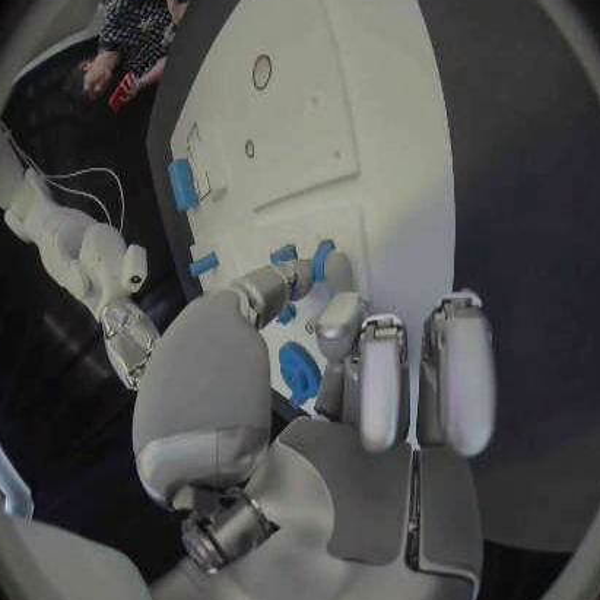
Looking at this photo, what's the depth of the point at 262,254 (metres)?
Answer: 0.192
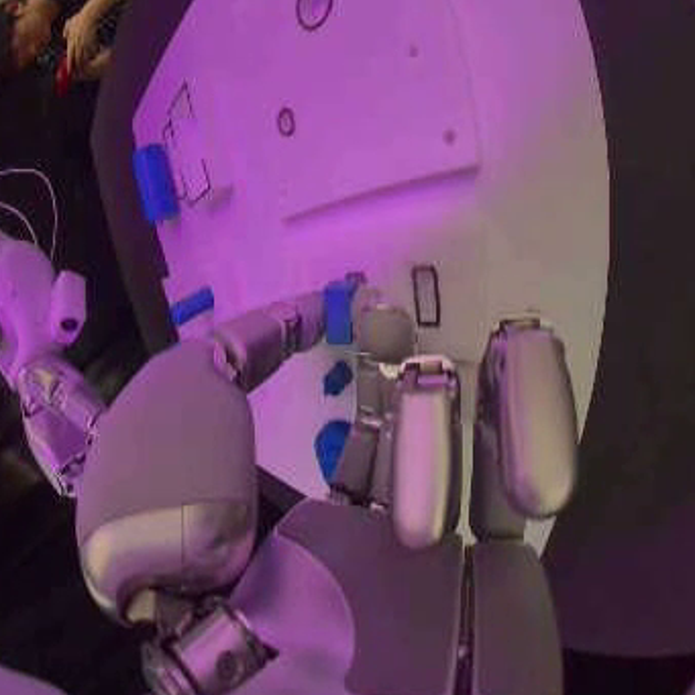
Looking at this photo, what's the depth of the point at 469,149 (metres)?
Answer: 0.089
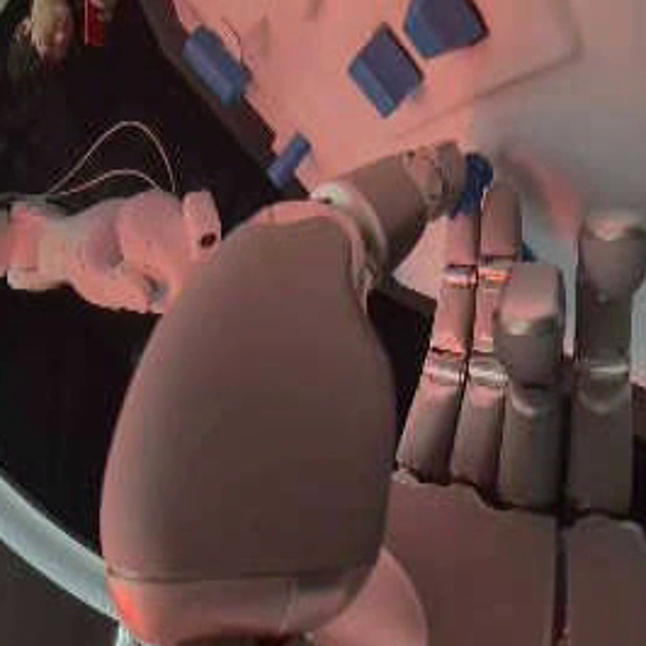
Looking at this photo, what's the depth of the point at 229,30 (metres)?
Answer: 0.169
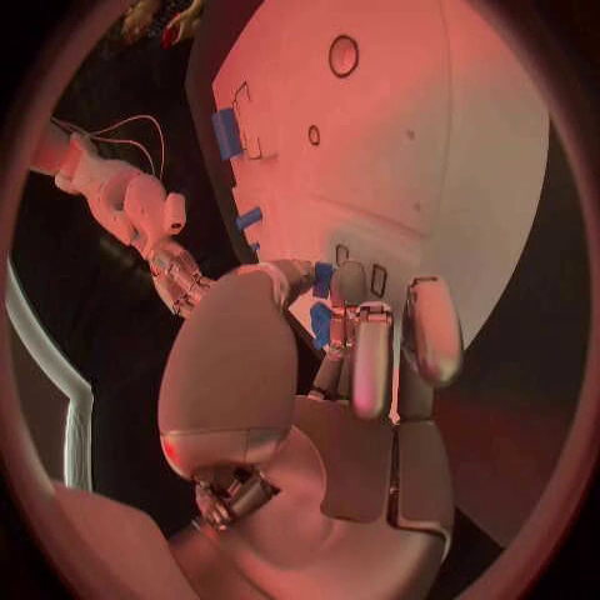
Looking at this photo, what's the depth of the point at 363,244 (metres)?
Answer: 0.122
